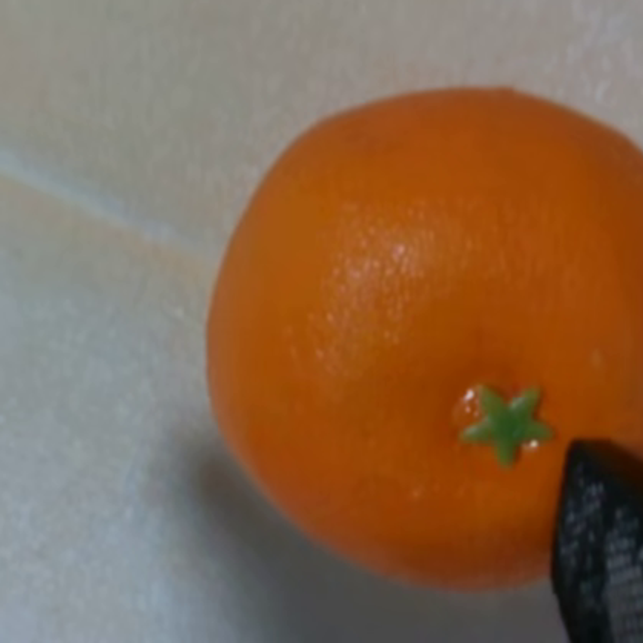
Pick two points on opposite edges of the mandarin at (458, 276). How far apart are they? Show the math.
Physical span ≈ 6.7 cm
Edge pixels: (458, 89), (458, 586)
Apparent span = 586 - 89 = 497 px
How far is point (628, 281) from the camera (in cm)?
11.4
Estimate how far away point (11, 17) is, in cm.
16.4
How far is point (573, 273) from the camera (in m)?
0.112
